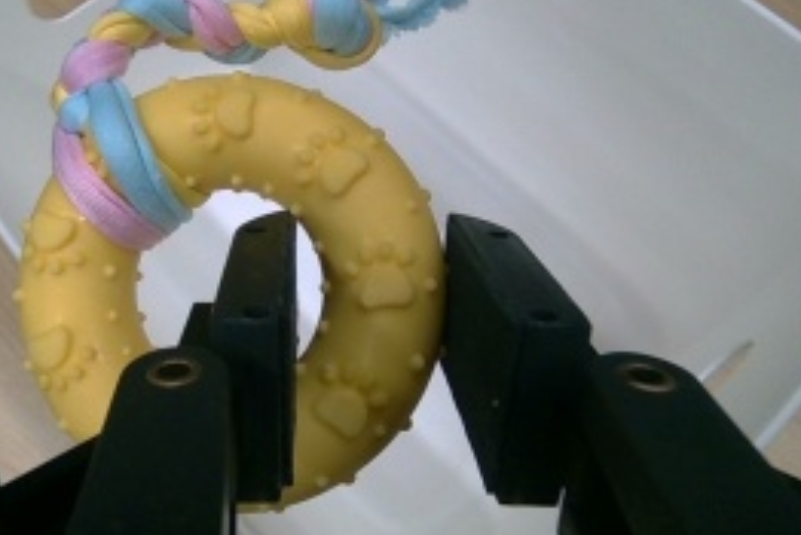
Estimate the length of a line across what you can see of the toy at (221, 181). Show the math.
Physical size ≈ 5.4 cm
Endpoints: (56, 165), (425, 201)
Size in pixels = √((425 − 56)² + (201 − 165)²) = 371 px
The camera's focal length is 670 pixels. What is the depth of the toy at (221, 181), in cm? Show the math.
Depth = focal length × physical size / size in pixels = 670 × 5.4 / 371 = 9.8 cm
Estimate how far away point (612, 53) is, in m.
0.22
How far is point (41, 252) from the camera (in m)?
0.10
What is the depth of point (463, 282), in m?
0.09
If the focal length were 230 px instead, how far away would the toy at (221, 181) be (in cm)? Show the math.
Depth = focal length × physical size / size in pixels = 230 × 5.4 / 371 = 3.3 cm
